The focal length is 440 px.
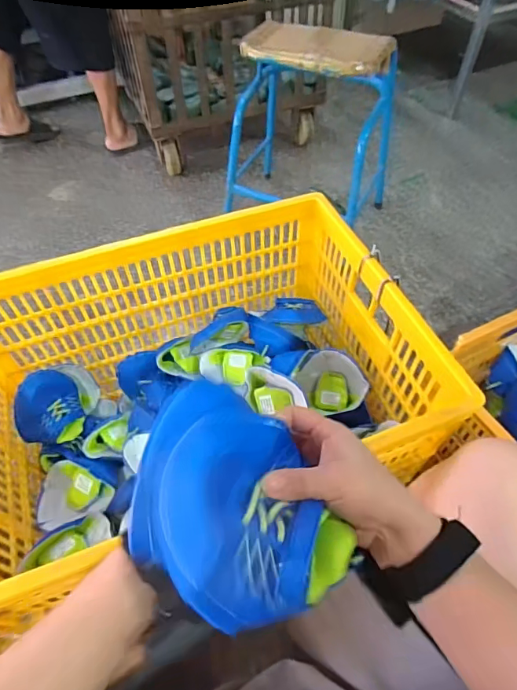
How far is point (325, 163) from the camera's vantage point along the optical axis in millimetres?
1710

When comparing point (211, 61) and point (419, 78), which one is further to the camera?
point (419, 78)

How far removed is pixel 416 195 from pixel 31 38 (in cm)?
129.9

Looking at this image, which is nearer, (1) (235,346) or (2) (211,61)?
(1) (235,346)

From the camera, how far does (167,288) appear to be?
81.7cm

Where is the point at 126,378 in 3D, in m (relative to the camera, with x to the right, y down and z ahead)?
(-0.277, 0.070, 0.917)

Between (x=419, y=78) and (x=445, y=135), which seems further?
(x=419, y=78)

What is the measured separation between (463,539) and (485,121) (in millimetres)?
1909

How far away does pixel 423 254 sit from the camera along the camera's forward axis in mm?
1297

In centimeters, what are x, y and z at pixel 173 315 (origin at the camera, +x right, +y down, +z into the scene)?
(-17.0, -5.9, 87.5)

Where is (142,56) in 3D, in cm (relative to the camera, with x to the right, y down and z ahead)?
(-31.8, -79.3, 120.3)

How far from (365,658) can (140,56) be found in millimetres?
1413

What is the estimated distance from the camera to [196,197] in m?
1.466

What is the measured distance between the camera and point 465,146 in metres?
1.638

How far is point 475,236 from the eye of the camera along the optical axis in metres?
1.332

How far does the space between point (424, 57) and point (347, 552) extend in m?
2.625

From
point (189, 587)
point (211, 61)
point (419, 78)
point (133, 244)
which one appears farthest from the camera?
point (419, 78)

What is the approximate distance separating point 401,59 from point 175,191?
1.604 m

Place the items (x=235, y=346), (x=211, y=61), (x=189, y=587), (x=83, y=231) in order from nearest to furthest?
(x=189, y=587) < (x=235, y=346) < (x=83, y=231) < (x=211, y=61)

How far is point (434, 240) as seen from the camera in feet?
4.367

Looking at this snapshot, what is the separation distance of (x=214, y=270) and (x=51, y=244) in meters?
0.743

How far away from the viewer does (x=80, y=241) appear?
51.93 inches

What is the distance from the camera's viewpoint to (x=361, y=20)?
2217 mm
